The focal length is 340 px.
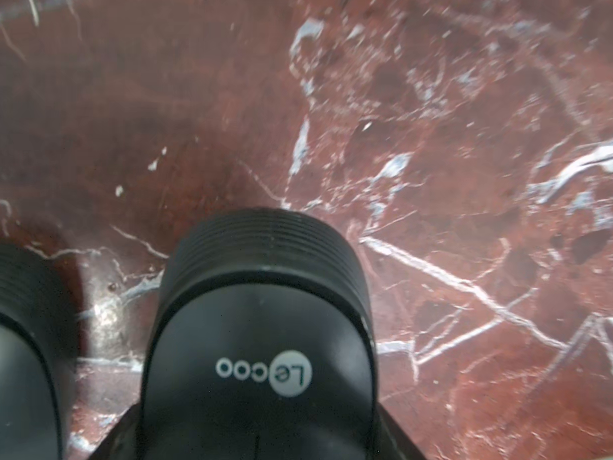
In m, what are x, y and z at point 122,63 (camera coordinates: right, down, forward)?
(-0.065, -0.055, 0.108)

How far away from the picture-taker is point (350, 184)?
150 millimetres

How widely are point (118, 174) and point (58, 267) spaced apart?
40mm

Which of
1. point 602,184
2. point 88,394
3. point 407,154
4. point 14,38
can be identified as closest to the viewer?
point 14,38

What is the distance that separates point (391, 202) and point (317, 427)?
104 millimetres

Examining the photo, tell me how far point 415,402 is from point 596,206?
13.6cm

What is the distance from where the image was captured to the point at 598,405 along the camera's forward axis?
238mm

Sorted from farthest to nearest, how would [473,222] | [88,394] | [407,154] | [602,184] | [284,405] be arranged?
[602,184], [473,222], [407,154], [88,394], [284,405]

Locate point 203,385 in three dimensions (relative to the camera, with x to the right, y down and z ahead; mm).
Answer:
(-23, 32, 71)

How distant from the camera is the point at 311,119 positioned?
138mm

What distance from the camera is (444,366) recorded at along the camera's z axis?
7.39 inches

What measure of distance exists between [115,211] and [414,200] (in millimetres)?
128

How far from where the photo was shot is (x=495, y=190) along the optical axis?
0.18 meters

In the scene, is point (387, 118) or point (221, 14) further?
point (387, 118)

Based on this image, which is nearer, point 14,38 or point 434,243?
point 14,38

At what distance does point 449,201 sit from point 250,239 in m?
0.12

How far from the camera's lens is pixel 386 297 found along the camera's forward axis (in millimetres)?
167

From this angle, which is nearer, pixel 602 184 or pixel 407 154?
pixel 407 154

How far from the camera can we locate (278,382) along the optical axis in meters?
0.07

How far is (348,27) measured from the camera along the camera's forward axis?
0.14 metres

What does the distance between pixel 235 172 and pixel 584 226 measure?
189 millimetres

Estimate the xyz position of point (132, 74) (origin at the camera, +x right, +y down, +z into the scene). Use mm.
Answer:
(-62, -52, 110)

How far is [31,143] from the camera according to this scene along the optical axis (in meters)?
0.10
